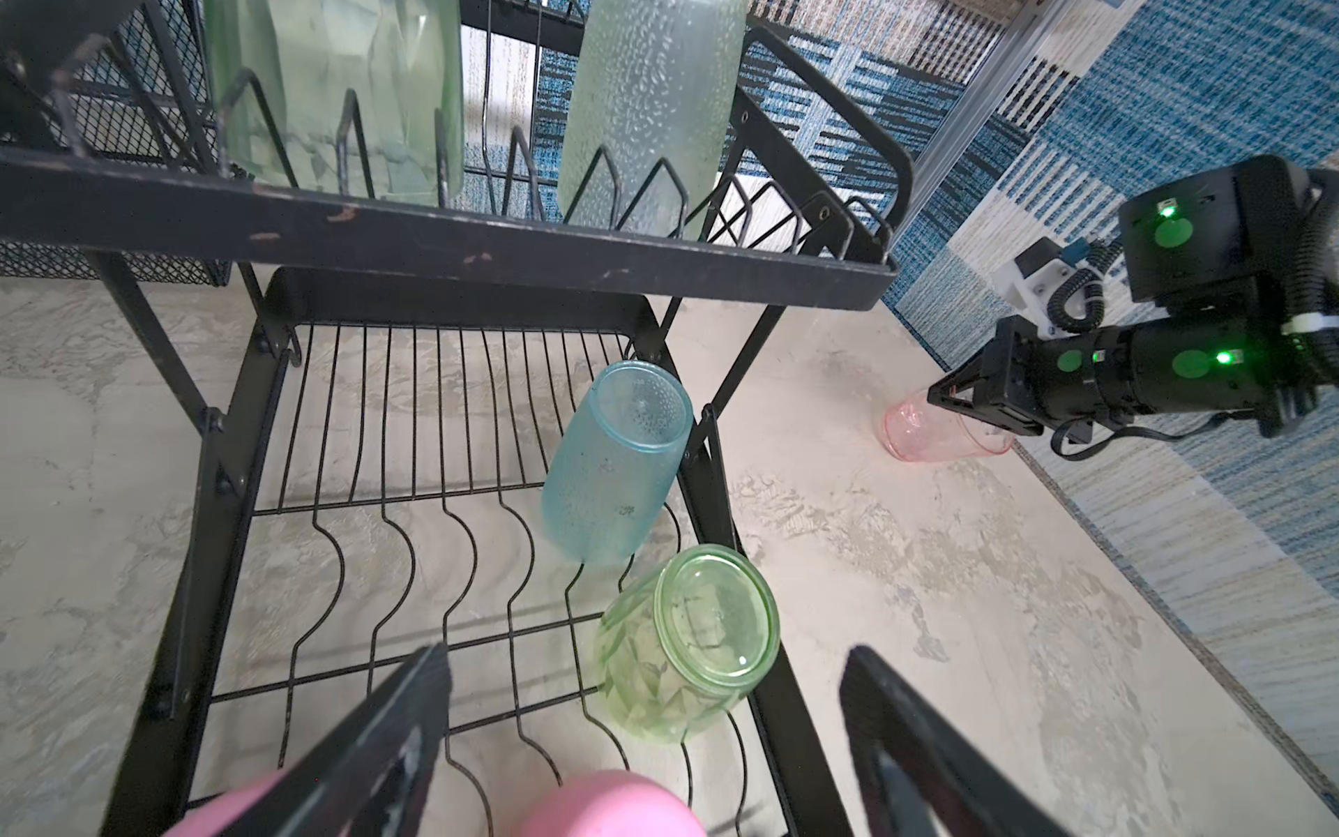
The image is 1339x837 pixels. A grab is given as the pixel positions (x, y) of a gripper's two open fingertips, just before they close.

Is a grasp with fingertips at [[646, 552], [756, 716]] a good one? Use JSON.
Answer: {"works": true}

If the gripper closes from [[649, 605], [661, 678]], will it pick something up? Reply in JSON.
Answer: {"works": false, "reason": "too_narrow"}

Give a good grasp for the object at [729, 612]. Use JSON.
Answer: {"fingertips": [[640, 557], [745, 730]]}

